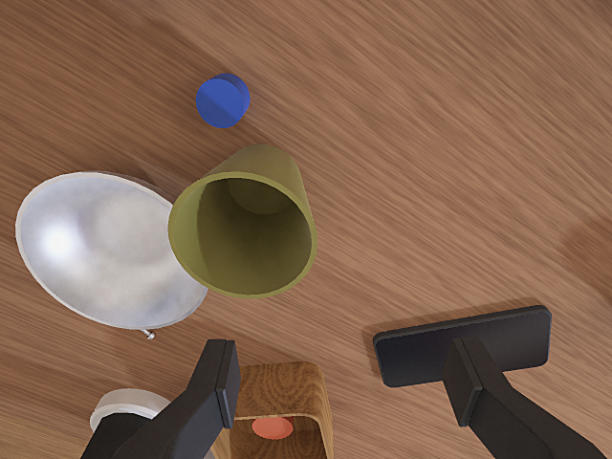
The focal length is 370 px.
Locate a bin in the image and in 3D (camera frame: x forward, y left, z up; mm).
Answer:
(279,400), at (315, 23, -147)

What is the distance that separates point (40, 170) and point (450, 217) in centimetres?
29.1

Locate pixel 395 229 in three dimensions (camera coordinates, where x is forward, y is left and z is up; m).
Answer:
(0.270, -0.066, 0.000)

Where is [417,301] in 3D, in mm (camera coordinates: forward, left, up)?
(305, -93, -60)

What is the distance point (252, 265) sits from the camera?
0.732 ft

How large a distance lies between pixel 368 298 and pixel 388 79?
0.171 meters

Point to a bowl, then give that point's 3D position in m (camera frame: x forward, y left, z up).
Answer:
(106,250), at (0.283, 0.154, -0.016)

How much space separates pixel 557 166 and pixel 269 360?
0.925 feet

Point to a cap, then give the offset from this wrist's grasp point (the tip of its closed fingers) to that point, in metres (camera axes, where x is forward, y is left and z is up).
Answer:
[273,426], offset (0.249, 0.042, -0.155)

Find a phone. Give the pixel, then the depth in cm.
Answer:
(430, 344), 31.9 cm

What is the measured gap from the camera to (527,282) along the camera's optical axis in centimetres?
29.1

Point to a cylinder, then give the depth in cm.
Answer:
[223, 100], 20.6 cm

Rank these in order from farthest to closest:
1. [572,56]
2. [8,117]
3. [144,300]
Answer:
[144,300] → [8,117] → [572,56]

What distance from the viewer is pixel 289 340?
1.094ft

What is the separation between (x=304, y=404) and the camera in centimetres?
30.8

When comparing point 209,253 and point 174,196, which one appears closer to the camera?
point 209,253

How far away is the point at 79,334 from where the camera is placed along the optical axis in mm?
338

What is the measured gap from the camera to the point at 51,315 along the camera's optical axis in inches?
12.85

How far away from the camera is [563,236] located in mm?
269

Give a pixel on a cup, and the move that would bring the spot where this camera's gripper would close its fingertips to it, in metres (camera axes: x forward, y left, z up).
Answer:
[246,225], offset (0.140, 0.052, 0.042)

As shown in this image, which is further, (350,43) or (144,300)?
(144,300)

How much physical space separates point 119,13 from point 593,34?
0.264 meters

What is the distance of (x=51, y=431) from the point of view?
156.5cm
